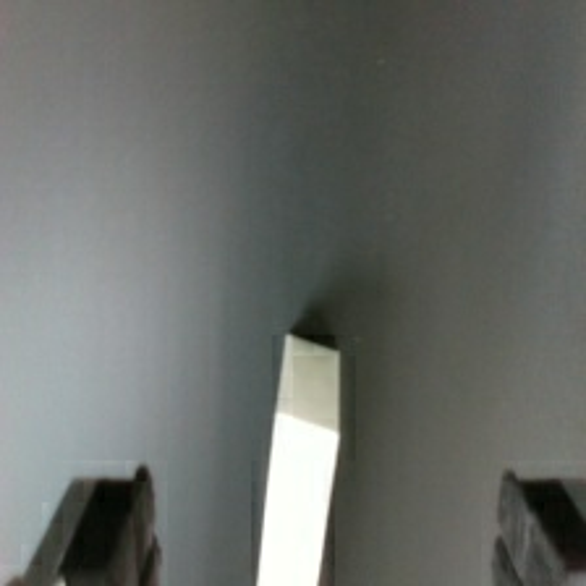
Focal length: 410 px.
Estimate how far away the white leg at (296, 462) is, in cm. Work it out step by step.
True span: about 2.1 cm
Opposite edges: (269, 459), (334, 467)
Span in pixels = sqrt((334 - 269)^2 + (467 - 459)^2) = 65 px
Distance from the camera = focal length * true span / span in pixels = 410 * 2.1 / 65 = 13.2 cm
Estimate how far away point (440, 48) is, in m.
0.13
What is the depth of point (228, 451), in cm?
17.4
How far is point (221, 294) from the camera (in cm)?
15.8
